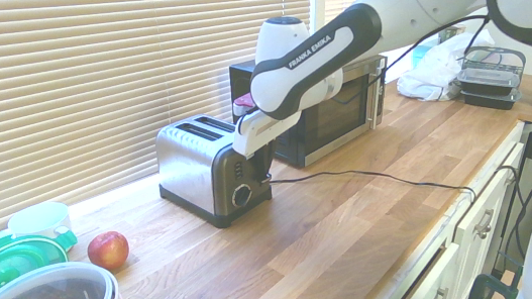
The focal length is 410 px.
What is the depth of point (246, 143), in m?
0.786
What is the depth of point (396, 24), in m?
0.535
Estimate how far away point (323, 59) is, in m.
0.582
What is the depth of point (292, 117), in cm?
90.2
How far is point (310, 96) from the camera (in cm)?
67.9
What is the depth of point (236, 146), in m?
0.802
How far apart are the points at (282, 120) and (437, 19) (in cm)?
41.8
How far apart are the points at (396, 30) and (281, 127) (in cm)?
38.9
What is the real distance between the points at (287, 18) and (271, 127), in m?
0.217
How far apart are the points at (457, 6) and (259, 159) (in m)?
0.526
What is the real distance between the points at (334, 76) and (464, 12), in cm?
24.8
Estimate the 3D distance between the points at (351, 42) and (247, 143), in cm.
31.7
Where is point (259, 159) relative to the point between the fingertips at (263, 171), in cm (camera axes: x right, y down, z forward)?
-0.7, -2.8, -3.1
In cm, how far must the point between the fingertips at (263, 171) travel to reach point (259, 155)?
5.4
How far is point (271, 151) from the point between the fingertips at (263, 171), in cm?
6.2
